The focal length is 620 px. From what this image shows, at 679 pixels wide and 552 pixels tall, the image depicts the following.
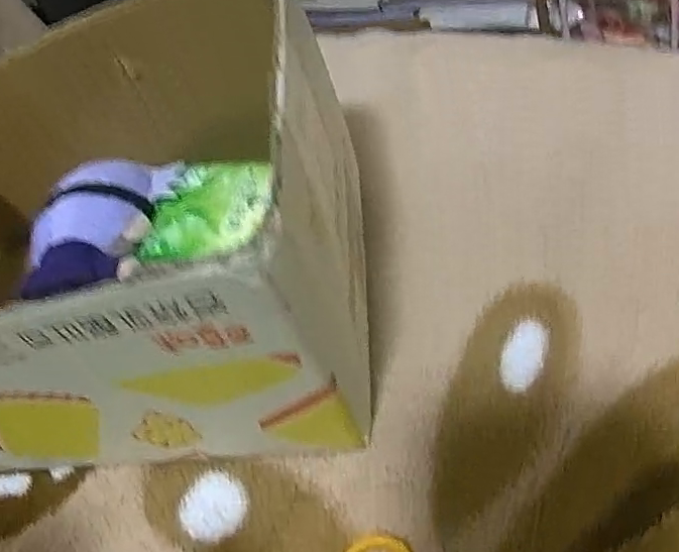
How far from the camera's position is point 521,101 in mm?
306

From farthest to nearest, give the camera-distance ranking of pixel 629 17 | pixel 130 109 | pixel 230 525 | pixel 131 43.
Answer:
pixel 629 17 → pixel 130 109 → pixel 131 43 → pixel 230 525

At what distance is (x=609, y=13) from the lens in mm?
916

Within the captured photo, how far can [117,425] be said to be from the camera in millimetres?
191

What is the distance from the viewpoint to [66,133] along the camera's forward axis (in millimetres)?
266

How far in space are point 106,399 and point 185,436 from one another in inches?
1.37

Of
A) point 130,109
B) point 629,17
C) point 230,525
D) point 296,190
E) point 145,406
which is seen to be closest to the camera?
point 296,190

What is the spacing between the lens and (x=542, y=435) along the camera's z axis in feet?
0.65

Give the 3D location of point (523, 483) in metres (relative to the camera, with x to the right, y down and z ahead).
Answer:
(0.062, 0.064, 0.189)

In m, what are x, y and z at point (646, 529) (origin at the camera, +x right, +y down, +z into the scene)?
(0.102, 0.073, 0.170)

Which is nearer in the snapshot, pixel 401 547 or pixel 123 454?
pixel 401 547

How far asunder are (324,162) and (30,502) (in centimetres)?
18.3

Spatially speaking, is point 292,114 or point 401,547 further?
point 401,547

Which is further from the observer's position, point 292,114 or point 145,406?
point 145,406

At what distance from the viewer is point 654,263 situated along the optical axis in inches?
9.00

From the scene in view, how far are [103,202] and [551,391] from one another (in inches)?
7.40

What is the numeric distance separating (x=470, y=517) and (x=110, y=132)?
21.9 centimetres

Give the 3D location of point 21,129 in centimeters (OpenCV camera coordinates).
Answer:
(-14.3, -7.4, 26.0)

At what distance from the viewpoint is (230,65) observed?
244 mm

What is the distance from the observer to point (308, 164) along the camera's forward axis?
16.9 centimetres

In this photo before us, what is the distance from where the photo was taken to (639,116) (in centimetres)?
28.3

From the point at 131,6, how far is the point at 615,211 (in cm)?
21.1

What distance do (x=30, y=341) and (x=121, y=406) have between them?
1.72 inches
